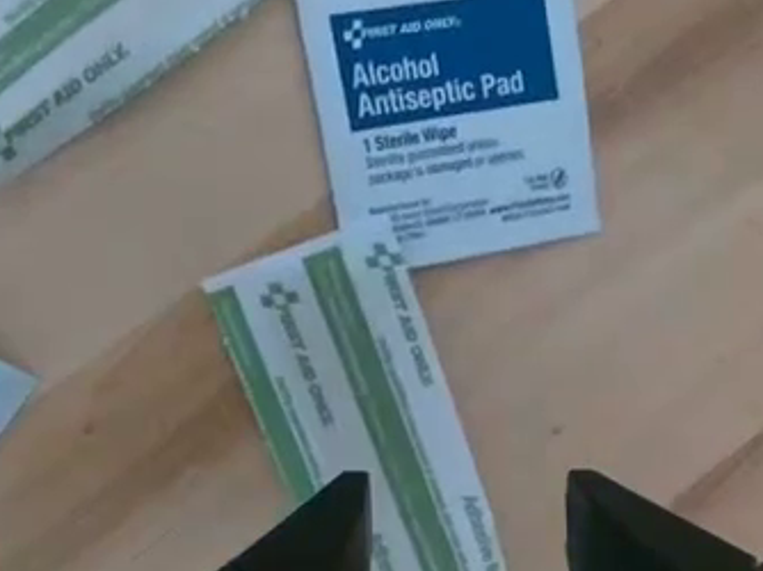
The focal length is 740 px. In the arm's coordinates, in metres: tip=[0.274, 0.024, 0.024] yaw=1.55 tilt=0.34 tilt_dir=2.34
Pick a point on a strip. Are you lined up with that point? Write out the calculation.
Strip: at (366, 430)
Going straight down, the gripper lands at: (416, 463)
Offset right in the picture ≈ -0.010 m
Offset up in the picture ≈ 0.007 m
Picture right, in the arm's axes = (cos(yaw), sin(yaw)) = (cos(1.55), sin(1.55)) = (0.021, 1.000)
Picture up, in the arm's axes = (-sin(yaw), cos(yaw)) = (-1.000, 0.021)
Move = offset right × picture right + offset up × picture up = -0.010 × (0.021, 1.000) + 0.007 × (-1.000, 0.021) = (-0.007, -0.010) m
New position = tip + move = (0.274, 0.024) + (-0.007, -0.010) = (0.267, 0.014) m
Length of the move = √((-0.007)² + (-0.010)²) = 0.012 m
Lined up (within 0.02 m)? 0.012 < 0.02, so yes
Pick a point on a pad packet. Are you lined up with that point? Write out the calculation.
Pad packet: at (446, 106)
Going straight down, the gripper lands at: (416, 463)
Offset right in the picture ≈ 0.005 m
Offset up in the picture ≈ 0.066 m
Picture right, in the arm's axes = (cos(yaw), sin(yaw)) = (cos(1.55), sin(1.55)) = (0.021, 1.000)
Picture up, in the arm's axes = (-sin(yaw), cos(yaw)) = (-1.000, 0.021)
Move = offset right × picture right + offset up × picture up = 0.005 × (0.021, 1.000) + 0.066 × (-1.000, 0.021) = (-0.066, 0.006) m
New position = tip + move = (0.274, 0.024) + (-0.066, 0.006) = (0.208, 0.030) m
Length of the move = √((-0.066)² + 0.006²) = 0.066 m
Lined up (within 0.02 m)? 0.066 ≥ 0.02, so no
